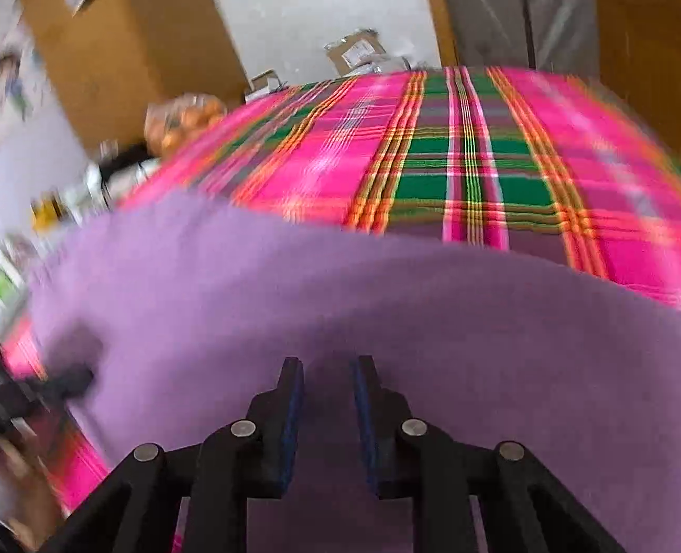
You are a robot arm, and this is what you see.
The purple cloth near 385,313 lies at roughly 6 inches from the camera.
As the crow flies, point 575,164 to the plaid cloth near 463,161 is 5 inches.
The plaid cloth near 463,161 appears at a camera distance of 11 inches.
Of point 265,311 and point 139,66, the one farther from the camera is point 139,66.
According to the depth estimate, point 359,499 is 4 inches from the camera.
